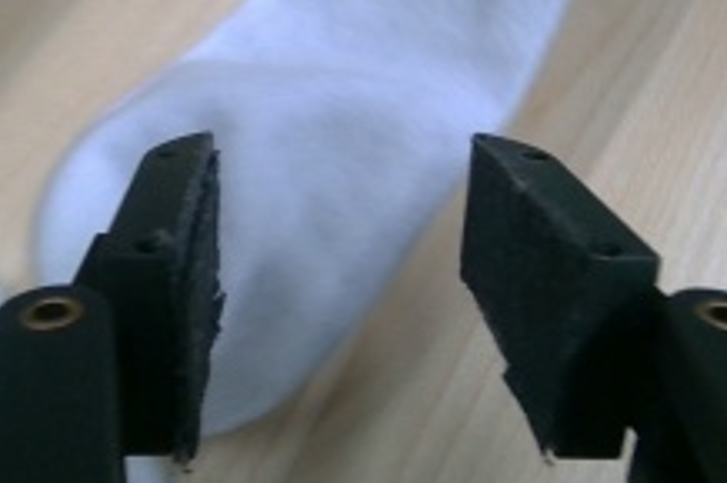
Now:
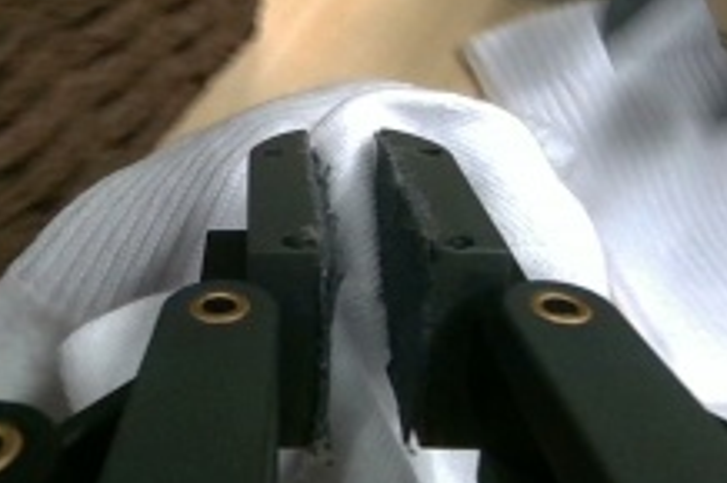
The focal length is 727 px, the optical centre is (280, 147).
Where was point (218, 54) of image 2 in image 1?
out of view
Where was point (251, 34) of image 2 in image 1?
out of view
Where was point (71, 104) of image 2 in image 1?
out of view
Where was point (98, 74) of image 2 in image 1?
out of view
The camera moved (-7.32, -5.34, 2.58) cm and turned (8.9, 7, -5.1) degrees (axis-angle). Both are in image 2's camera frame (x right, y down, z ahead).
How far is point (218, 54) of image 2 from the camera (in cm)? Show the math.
Match in image 1: out of view, so can't triangulate
Depth by eye ≈ 18.4 cm
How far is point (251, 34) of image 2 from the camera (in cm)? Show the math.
Match in image 1: out of view, so can't triangulate
Depth by eye ≈ 19.8 cm
